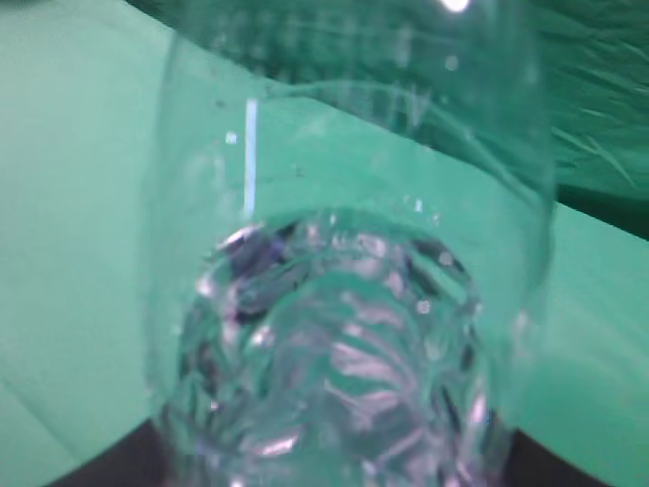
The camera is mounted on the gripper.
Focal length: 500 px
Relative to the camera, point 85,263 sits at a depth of 33.9 cm.
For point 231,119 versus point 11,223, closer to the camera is point 11,223.
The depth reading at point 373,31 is 44.8 cm.
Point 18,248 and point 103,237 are 5.5 cm apart.
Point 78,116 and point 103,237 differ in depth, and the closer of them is point 103,237.
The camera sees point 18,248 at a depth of 34.6 cm.
